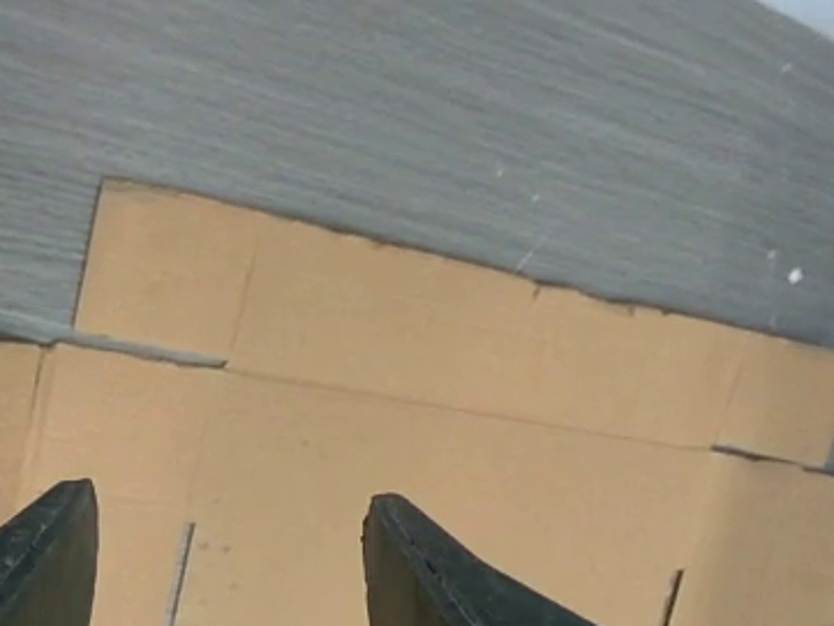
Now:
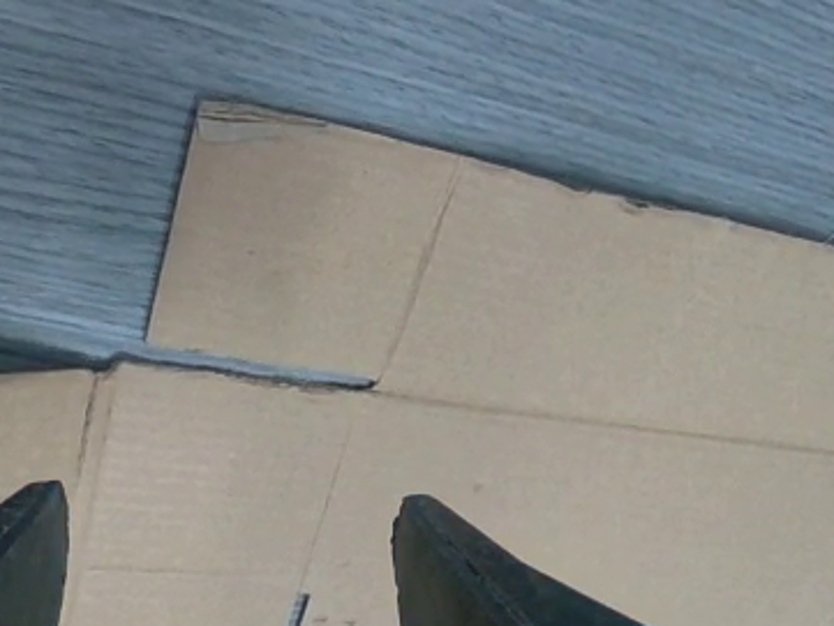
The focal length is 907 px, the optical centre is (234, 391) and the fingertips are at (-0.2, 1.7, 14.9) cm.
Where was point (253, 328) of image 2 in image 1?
[142, 322]
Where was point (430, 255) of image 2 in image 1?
[251, 275]
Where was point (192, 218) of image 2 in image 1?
[101, 250]
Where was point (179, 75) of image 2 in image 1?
[85, 166]
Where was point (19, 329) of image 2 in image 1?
out of view
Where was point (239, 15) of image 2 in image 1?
[118, 133]
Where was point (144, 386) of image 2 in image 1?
[73, 360]
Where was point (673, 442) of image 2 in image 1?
[436, 413]
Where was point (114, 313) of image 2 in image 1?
[50, 312]
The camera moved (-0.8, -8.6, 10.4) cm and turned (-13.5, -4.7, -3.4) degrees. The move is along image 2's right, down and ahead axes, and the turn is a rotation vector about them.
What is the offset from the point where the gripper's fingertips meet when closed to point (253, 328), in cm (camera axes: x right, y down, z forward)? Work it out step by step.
Same point in image 1: (142, 322)
Lens distortion: small
With the camera's turn undone = (142, 322) rotated by (13.5, 4.7, 3.4) degrees = (225, 96)
Disparity in y = 96 - 328 = -232 px
Pixels from centre = 96 - 391 = -295 px
Depth = (focal length · move down - pixels from centre · move ahead) / disparity = (907 · (-8.6) - (-295) · 10.4) / (-232) = (-7800.2 - (-3068)) / (-232) = -4732.2 / (-232) = 20.4 cm
Right of the camera = (x - centre x) · depth / focal length = (253 - 234) · 20.4 / 907 = 0.4 cm
Down from the camera = (y - centre y) · depth / focal length = (328 - 391) · 20.4 / 907 = -1.4 cm
Offset = (right, down, depth) - fingertips = (0.4, -1.4, 20.4) - (-0.2, 1.7, 14.9) = (0.6, -3.1, 5.5) cm
Between the fingers? no
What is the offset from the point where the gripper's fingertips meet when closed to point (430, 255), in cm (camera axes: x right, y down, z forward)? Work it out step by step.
Same point in image 1: (251, 275)
Lens distortion: small
With the camera's turn undone = (251, 275) rotated by (13.5, 4.7, 3.4) degrees = (343, 49)
Disparity in y = 49 - 255 = -206 px
Pixels from centre = 49 - 391 = -342 px
Depth = (focal length · move down - pixels from centre · move ahead) / disparity = (907 · (-8.6) - (-342) · 10.4) / (-206) = (-7800.2 - (-3556.8)) / (-206) = -4243.4 / (-206) = 20.6 cm
Right of the camera = (x - centre x) · depth / focal length = (430 - 234) · 20.6 / 907 = 4.5 cm
Down from the camera = (y - centre y) · depth / focal length = (255 - 391) · 20.6 / 907 = -3.1 cm
Offset = (right, down, depth) - fingertips = (4.5, -3.1, 20.6) - (-0.2, 1.7, 14.9) = (4.7, -4.8, 5.7) cm
Between the fingers? no
